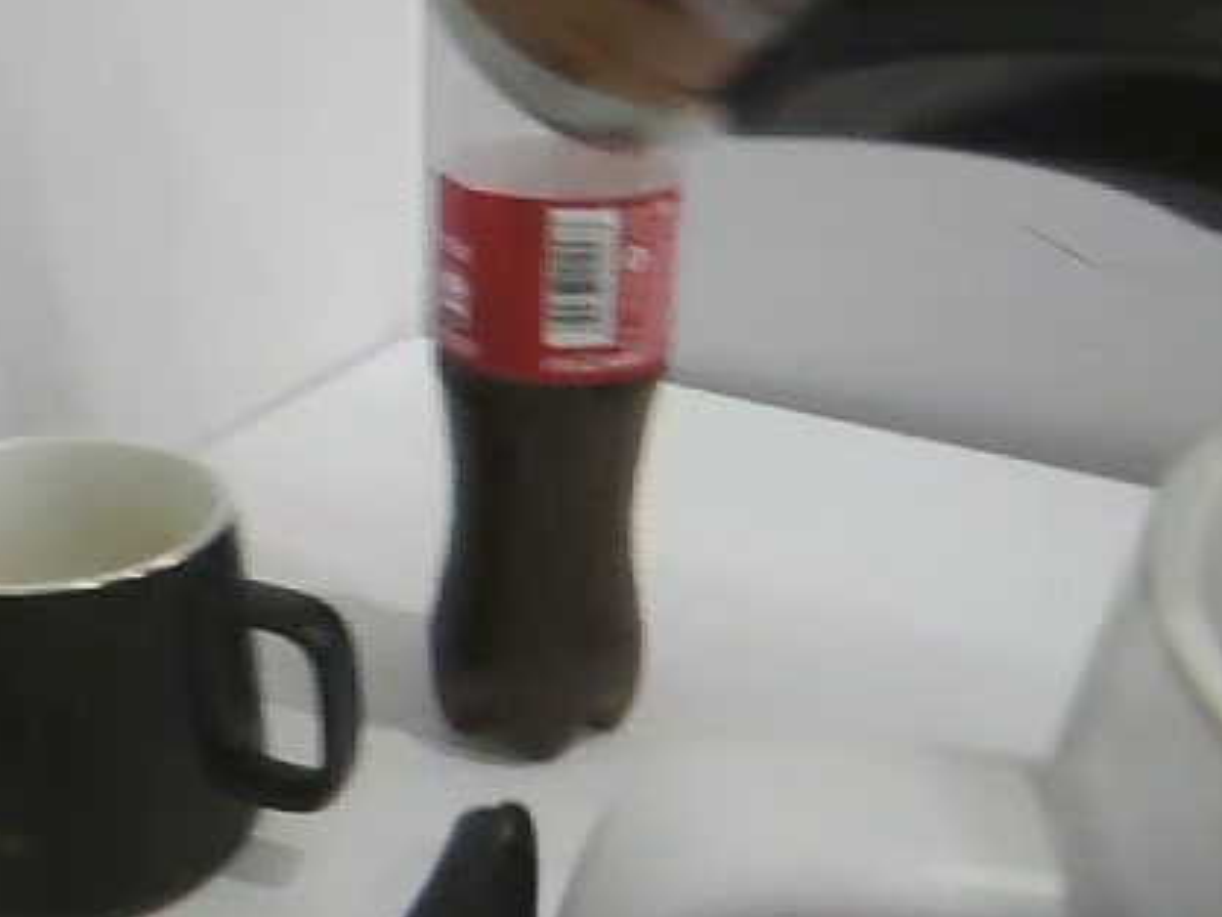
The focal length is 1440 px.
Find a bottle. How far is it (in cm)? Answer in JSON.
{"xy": [555, 238], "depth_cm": 33.6}
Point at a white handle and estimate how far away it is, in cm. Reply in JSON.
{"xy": [751, 848], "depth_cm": 8.1}
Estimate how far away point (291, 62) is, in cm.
57.8
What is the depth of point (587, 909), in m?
0.087
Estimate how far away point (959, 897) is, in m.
0.078
